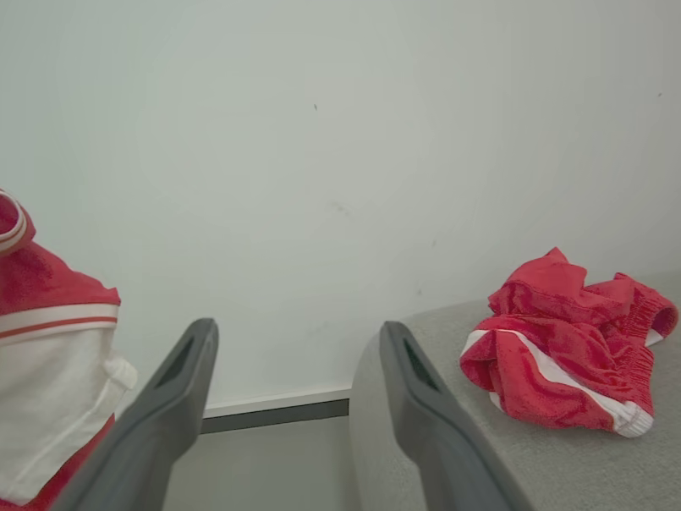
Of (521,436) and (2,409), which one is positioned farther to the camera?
(521,436)

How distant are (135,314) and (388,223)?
1.591 ft

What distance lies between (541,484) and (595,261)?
0.632m

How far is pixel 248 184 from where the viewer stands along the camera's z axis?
2.242 ft

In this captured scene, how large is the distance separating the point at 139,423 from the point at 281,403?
0.787 metres

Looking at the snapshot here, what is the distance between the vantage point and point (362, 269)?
0.749 metres

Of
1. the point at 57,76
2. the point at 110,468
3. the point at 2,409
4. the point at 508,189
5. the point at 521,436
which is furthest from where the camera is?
the point at 508,189

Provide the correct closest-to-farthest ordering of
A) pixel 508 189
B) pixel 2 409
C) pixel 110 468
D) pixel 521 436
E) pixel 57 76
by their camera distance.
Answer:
pixel 110 468 → pixel 2 409 → pixel 521 436 → pixel 57 76 → pixel 508 189

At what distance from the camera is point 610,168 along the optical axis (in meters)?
0.737

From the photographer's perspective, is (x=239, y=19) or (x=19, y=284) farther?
(x=239, y=19)

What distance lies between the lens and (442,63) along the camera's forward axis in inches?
26.17

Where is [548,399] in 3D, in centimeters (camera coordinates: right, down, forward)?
(14.2, 9.9, 28.5)

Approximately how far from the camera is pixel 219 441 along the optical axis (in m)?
0.794

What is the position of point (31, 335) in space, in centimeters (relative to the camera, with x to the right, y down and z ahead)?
(-19.1, 4.8, 23.4)

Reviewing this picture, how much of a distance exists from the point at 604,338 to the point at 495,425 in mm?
104

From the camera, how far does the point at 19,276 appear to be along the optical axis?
23.9 centimetres

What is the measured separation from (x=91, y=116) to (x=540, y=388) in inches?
27.25

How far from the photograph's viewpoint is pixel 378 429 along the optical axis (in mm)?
392

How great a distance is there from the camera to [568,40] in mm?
672

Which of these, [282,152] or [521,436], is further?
[282,152]

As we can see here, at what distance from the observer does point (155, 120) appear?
0.640 m

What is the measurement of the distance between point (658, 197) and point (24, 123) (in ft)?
3.446

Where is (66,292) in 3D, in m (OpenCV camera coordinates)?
(-0.179, 0.023, 0.253)
